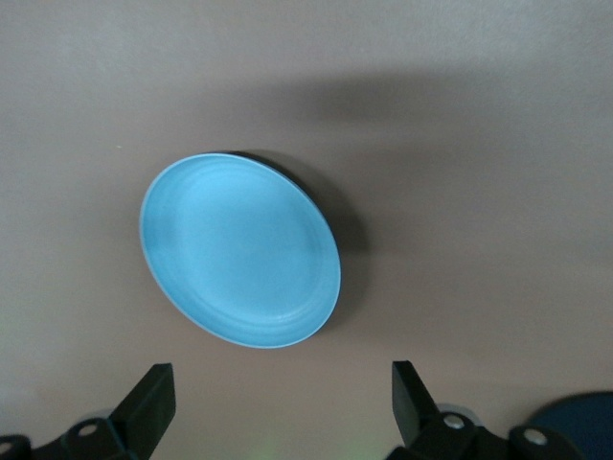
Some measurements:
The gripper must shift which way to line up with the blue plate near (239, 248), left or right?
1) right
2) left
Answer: 2
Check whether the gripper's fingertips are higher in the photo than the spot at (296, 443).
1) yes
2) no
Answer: 1
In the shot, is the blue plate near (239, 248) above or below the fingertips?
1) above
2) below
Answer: 1
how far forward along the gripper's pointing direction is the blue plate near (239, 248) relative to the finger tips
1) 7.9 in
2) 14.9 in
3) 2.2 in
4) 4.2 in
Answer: 1
